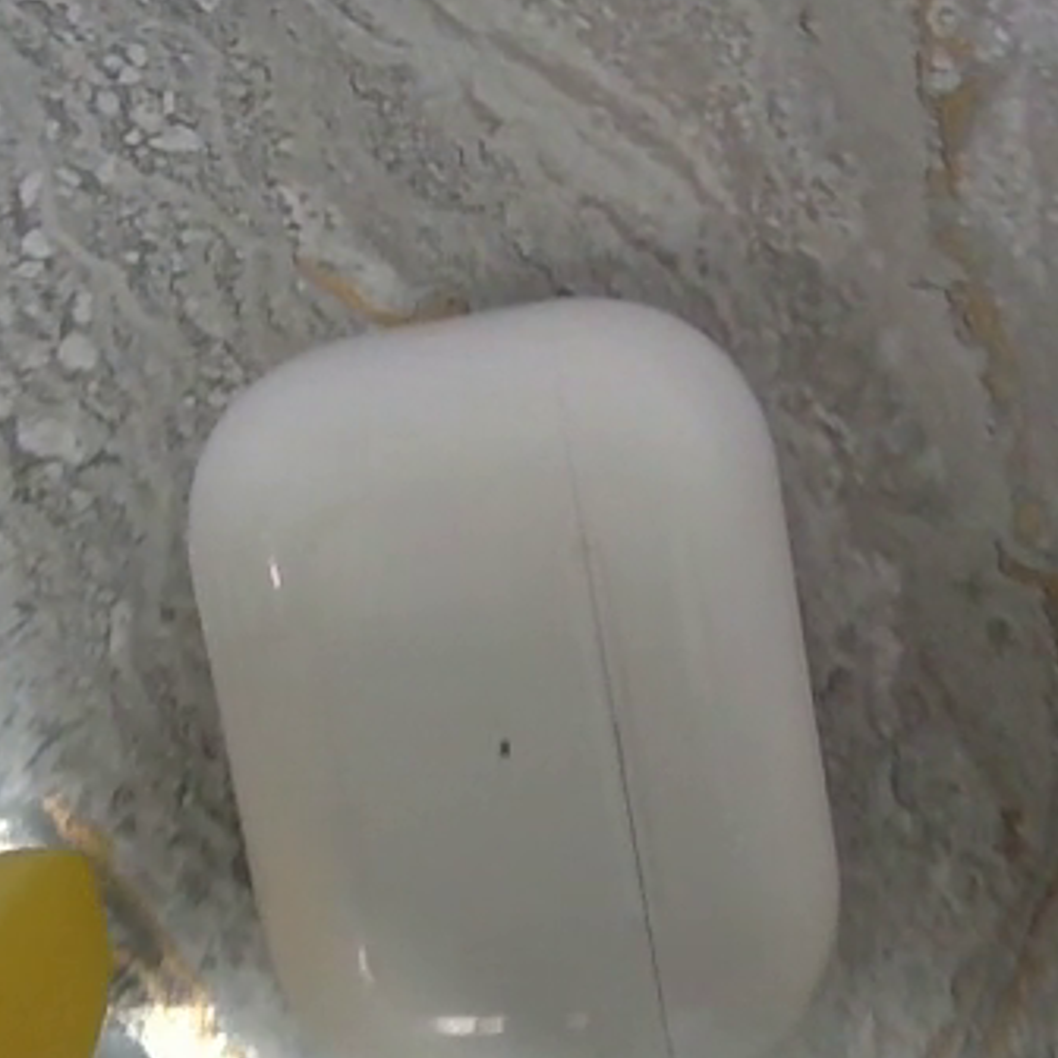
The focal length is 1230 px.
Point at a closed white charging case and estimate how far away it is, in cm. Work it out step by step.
Pixel: (511, 681)
Edge pixels: (224, 748), (806, 660)
Apparent span = √((806 - 224)² + (748 - 660)²) = 589 px
Real span ≈ 4.3 cm
Distance from the camera = focal length · real span / apparent span = 1230 · 4.3 / 589 = 9.0 cm
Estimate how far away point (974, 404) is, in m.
0.104
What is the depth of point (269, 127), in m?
0.102
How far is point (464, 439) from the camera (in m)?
0.085
